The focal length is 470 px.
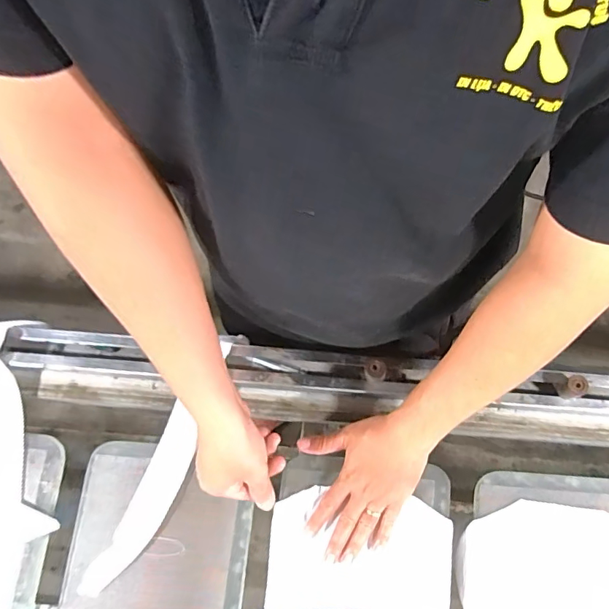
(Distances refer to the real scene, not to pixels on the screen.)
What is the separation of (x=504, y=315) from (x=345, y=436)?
0.24 meters

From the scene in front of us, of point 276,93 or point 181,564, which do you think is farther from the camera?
point 181,564

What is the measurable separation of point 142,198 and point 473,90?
0.24 m

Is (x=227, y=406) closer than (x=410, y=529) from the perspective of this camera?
Yes

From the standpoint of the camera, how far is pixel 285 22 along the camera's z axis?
20.9 centimetres

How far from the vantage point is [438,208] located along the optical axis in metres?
0.29

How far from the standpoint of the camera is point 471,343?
379 millimetres

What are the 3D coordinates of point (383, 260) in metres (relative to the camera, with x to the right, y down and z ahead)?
(0.059, -0.028, 0.332)

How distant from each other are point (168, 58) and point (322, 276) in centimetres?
15.4

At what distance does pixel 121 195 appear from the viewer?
36.0 centimetres

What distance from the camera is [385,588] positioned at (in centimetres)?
47.8

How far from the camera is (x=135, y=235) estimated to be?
14.74 inches

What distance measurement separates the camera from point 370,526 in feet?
1.60

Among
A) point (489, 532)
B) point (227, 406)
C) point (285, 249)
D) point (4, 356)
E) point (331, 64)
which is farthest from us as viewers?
point (4, 356)

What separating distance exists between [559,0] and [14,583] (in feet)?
2.28

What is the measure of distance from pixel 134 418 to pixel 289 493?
1.01m

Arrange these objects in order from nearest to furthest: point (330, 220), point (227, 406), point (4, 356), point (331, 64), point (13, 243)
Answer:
1. point (331, 64)
2. point (330, 220)
3. point (227, 406)
4. point (4, 356)
5. point (13, 243)

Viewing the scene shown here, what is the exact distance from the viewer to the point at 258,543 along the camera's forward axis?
52.6 cm

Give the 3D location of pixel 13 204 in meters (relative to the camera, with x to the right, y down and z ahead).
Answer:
(-0.881, -0.282, 1.728)

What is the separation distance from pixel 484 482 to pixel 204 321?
36.2cm

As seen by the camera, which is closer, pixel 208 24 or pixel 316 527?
pixel 208 24

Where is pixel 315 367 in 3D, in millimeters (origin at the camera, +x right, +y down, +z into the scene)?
(19, 83, 582)

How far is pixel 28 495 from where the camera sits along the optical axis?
22.54 inches
